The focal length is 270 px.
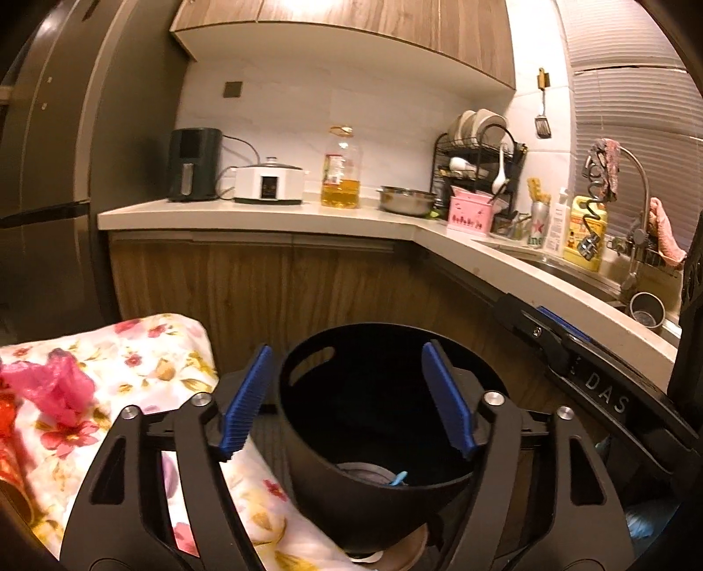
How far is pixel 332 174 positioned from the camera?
98.3 cm

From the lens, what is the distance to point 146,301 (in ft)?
2.194

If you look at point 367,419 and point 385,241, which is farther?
point 385,241

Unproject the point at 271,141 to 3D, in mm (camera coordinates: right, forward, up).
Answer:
(-351, 1077, 635)

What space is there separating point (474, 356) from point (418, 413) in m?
0.129

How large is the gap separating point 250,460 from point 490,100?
1.637m

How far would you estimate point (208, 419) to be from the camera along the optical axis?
0.224ft

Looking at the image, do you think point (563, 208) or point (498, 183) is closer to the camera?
point (563, 208)

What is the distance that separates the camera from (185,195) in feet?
2.696

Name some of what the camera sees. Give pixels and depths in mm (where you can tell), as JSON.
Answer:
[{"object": "air fryer", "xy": [193, 165], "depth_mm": 821}, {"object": "L-shaped counter", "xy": [264, 211], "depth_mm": 669}, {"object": "floral cloth", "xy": [141, 352], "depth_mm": 300}, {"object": "blue scrap", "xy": [398, 478], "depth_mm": 337}, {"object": "pink plastic scrap", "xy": [48, 382]}, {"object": "round black trash bin", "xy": [308, 444]}]

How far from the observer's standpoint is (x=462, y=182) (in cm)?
107.7

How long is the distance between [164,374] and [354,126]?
1.241 m

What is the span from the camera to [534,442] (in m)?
0.063

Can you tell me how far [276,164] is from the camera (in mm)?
894

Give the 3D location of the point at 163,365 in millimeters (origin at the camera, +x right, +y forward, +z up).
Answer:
(-252, 287, -117)

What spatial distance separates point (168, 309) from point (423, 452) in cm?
78.1

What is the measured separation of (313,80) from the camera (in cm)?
100.8

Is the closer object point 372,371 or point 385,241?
point 372,371
